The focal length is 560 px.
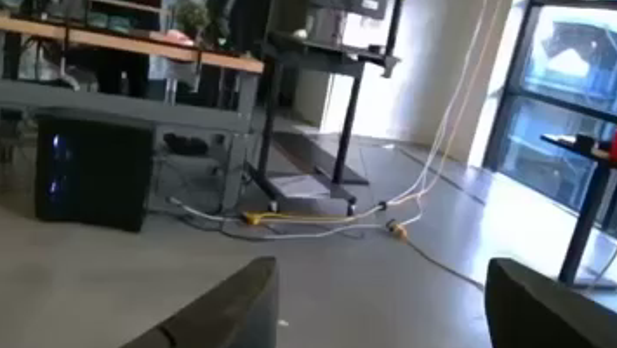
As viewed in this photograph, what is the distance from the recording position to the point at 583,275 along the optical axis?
3.074 metres

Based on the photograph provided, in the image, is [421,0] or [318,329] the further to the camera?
[421,0]

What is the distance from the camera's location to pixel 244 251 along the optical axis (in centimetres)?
263.4

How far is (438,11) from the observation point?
5.270m

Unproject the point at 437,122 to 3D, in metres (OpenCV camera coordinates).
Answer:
(1.295, -0.512, 5.603)

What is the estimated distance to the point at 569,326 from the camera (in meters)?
0.074

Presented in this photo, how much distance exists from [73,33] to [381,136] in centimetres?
359.8

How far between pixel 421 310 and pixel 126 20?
1.968m

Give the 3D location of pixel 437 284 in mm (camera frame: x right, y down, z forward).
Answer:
(622, 532, 2672)

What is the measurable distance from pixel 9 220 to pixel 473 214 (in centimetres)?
282.2

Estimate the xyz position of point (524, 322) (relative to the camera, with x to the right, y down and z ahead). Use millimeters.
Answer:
(34, 24, 87)

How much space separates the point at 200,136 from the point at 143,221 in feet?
1.806

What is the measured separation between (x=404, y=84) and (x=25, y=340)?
4.338 m

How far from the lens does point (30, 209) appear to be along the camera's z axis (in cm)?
266.0

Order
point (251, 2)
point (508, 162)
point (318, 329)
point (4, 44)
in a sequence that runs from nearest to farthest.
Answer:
point (318, 329) → point (4, 44) → point (251, 2) → point (508, 162)

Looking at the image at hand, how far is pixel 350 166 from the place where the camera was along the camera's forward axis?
174.91 inches

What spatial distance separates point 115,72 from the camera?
2881 millimetres

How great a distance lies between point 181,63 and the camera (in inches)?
112.09

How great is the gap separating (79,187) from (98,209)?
0.131 m

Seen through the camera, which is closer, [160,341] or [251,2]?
[160,341]

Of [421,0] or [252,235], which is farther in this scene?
[421,0]

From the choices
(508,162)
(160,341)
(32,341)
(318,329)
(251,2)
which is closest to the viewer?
(160,341)

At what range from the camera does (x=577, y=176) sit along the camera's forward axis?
4.361 metres
